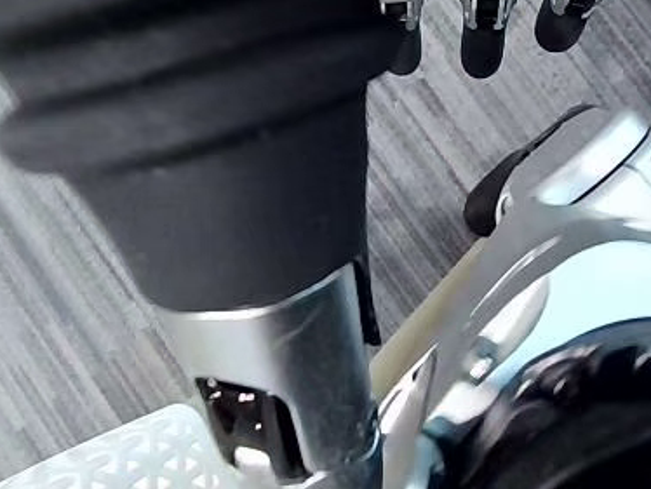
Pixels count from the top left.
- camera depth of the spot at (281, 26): 5.0 centimetres
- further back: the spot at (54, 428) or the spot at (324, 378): the spot at (54, 428)
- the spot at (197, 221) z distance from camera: 5.9 centimetres
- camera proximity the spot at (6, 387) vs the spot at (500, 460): the spot at (500, 460)
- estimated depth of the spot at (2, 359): 98.6 centimetres
